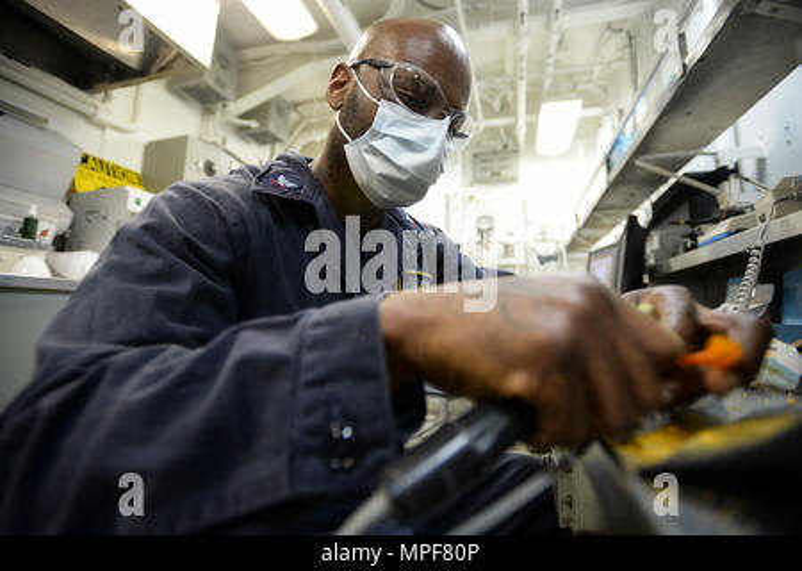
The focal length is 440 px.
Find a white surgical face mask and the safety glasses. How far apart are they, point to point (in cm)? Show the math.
White surgical face mask: at (396, 154), depth ≈ 49.6 cm
Safety glasses: at (419, 95), depth ≈ 51.7 cm
Gap in the image plane ≈ 8.0 cm
Depth gap = 51.7 - 49.6 = 2.1 cm
Straight-line distance = √(gap in the image plane² + depth gap²) = √(8.0² + 2.1²) = 8.3 cm
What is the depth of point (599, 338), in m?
0.211
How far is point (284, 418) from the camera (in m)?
0.218
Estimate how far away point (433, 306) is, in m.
0.225
